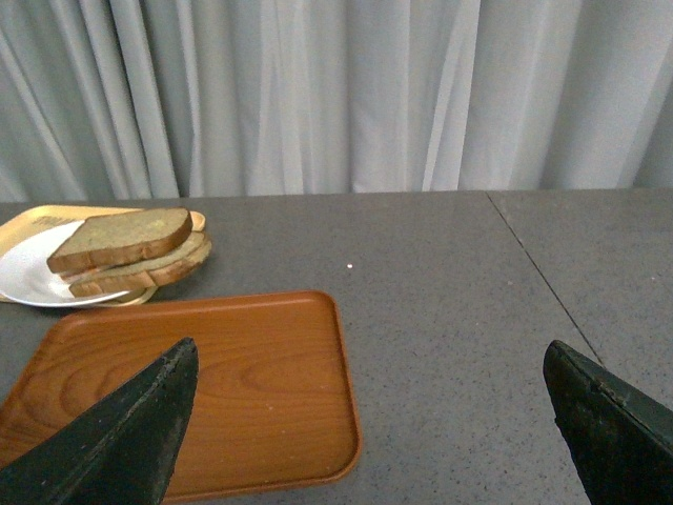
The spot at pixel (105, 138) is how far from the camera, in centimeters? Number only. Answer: 65.0
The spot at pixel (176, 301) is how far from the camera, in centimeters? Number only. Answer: 46.9
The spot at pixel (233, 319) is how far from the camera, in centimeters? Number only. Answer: 45.7
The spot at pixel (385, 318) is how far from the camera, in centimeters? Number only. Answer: 45.7
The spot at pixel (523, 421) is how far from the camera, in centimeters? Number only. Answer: 34.9
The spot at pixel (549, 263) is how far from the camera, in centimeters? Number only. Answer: 54.1
